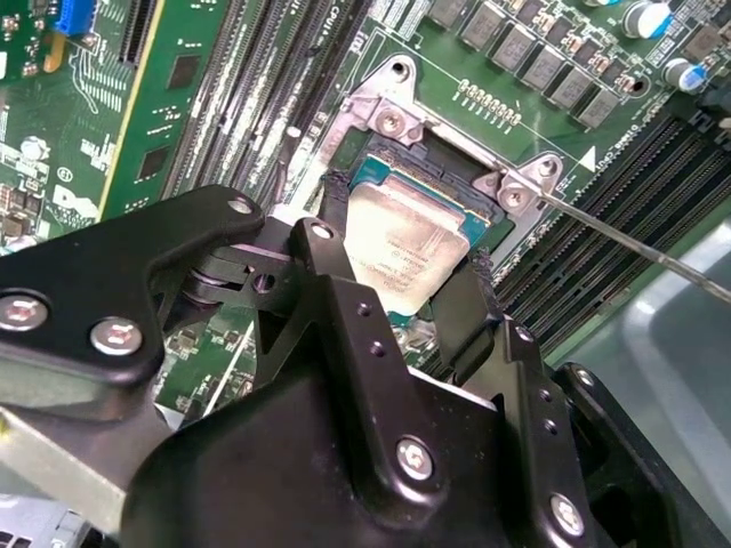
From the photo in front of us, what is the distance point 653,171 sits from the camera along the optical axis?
14.1 cm

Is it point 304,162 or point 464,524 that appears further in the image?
point 304,162

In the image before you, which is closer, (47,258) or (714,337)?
(47,258)

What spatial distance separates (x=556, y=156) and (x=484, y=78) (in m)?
0.034

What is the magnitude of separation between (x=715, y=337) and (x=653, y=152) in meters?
0.062

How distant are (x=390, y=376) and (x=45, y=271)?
5.4 centimetres

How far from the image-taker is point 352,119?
5.46 inches

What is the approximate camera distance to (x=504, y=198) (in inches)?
5.74

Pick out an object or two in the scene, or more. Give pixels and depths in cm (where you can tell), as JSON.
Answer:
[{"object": "thin wire locking lever", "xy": [640, 244]}, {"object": "cpu", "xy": [406, 244], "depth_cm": 14.6}]

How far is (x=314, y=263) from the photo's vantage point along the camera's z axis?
0.097 meters

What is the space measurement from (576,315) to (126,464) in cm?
16.2

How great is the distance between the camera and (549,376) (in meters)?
0.117

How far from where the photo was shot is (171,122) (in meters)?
0.130

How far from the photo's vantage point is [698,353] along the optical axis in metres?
0.144

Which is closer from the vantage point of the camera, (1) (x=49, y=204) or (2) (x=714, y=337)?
(2) (x=714, y=337)

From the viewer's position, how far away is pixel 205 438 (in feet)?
0.189

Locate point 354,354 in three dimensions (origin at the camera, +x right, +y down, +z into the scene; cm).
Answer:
(-0.1, 1.3, 7.3)

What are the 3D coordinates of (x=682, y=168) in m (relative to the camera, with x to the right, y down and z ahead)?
(0.100, -0.032, 0.140)
